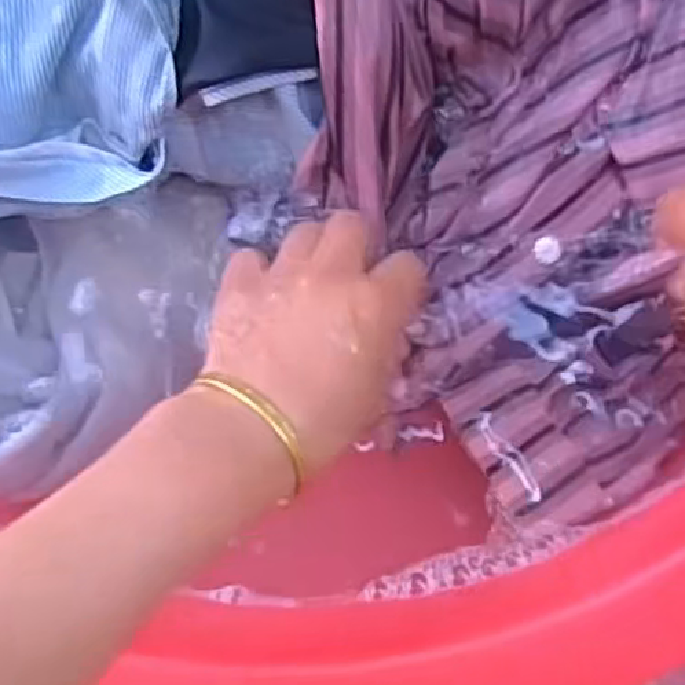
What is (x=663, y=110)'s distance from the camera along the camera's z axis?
15.96 inches

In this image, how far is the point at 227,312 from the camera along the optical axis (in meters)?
0.378

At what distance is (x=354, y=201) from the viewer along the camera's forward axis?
0.421 metres

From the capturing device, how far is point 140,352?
444 mm

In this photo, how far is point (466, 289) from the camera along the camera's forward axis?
42.8 cm

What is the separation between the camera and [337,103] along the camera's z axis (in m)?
0.391

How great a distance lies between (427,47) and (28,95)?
0.168 metres

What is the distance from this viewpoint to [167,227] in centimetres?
43.2

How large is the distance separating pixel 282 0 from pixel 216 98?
0.046 metres

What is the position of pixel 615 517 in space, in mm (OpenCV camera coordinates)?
(119, 76, 401)

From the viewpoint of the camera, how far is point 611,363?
0.421 meters

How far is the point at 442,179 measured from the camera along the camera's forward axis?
417 millimetres

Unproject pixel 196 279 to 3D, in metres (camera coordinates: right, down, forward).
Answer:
(-0.064, -0.028, 0.426)

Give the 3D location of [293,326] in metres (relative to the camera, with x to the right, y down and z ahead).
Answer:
(-0.018, -0.006, 0.361)

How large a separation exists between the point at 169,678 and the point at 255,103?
233 millimetres
